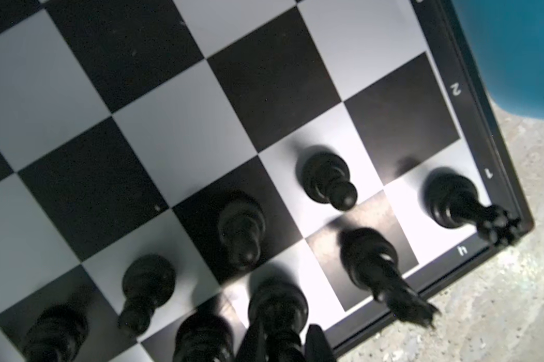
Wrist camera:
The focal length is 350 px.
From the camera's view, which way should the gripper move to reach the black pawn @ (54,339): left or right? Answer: Left
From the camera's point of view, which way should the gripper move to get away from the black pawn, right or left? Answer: Right
